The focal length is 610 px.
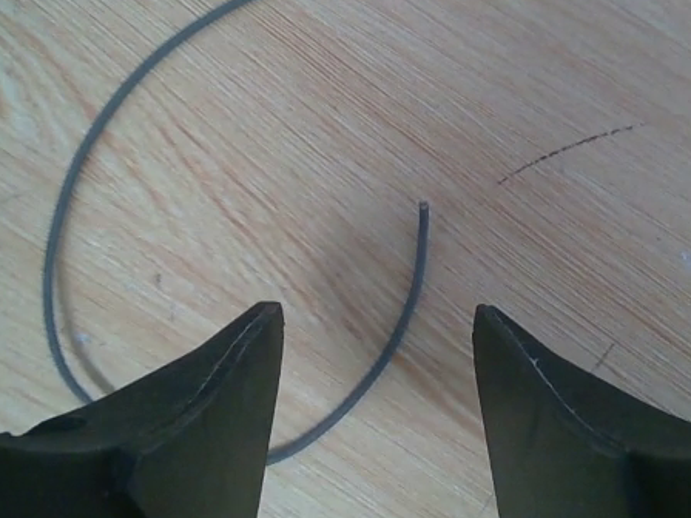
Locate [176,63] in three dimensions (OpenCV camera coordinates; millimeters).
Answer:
(-48, -56, 176)

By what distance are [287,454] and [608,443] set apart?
0.12m

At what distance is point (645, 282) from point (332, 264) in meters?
0.09

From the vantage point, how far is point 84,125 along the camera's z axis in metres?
0.18

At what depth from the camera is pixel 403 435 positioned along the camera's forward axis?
0.17 m

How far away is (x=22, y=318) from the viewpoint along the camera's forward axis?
17.9cm

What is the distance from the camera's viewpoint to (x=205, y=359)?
0.10 meters

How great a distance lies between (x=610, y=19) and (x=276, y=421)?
5.78 inches

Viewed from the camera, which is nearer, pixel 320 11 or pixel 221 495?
pixel 221 495

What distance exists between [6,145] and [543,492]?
0.17 m

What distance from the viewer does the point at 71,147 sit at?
0.587ft

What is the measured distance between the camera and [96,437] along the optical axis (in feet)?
0.23

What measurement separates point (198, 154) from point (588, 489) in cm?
13.9

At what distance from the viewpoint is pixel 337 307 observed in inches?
6.70

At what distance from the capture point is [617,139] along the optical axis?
6.40 inches

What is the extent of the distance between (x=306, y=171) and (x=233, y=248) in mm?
30

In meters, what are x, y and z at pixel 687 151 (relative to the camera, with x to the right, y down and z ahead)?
(0.095, -0.030, 0.161)

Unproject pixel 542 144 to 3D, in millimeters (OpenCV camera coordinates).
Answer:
(55, -32, 165)

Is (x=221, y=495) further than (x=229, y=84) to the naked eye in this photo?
No

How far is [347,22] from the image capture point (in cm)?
17.1

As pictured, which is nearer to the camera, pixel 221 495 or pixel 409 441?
pixel 221 495
